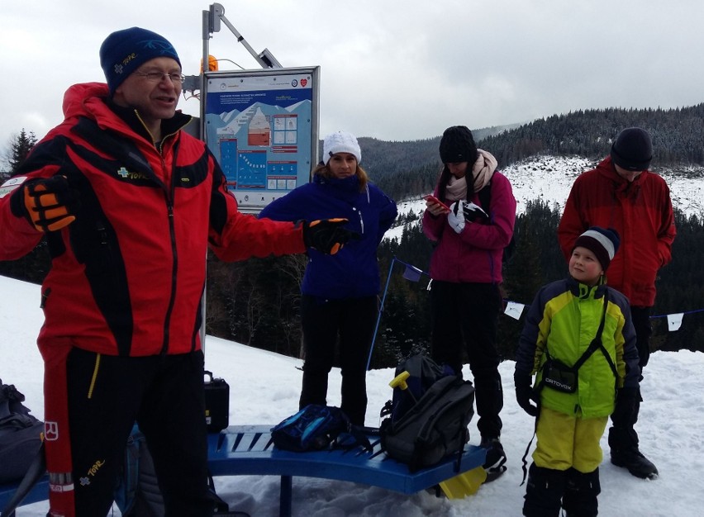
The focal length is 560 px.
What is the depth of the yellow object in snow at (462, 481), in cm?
323.2
